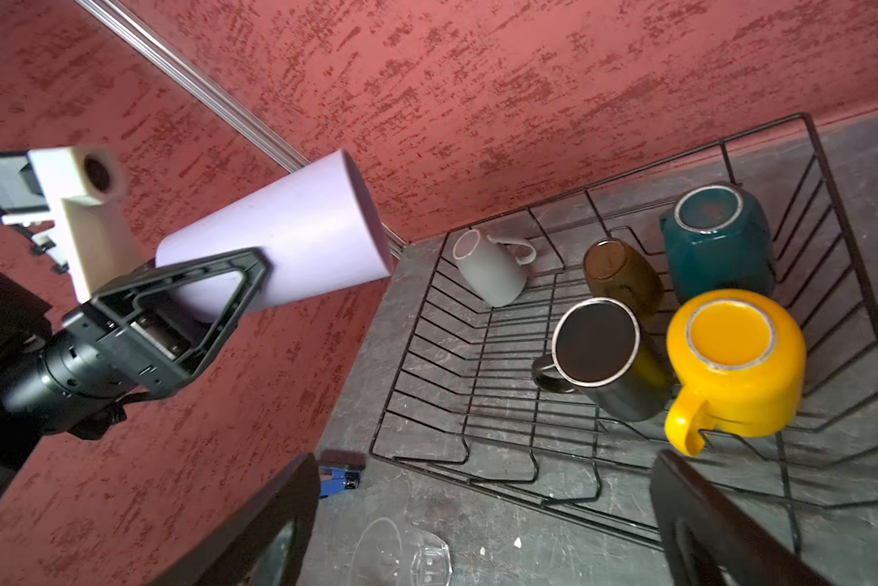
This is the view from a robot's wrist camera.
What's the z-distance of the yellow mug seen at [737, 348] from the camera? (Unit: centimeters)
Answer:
23.0 centimeters
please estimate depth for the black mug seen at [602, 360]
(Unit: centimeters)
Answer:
28.7 centimeters
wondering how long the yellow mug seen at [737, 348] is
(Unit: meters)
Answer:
0.103 meters
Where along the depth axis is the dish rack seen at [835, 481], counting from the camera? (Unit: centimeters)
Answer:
25.6 centimeters
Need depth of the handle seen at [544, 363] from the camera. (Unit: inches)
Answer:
13.4 inches
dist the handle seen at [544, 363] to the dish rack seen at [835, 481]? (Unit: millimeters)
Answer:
229 millimeters
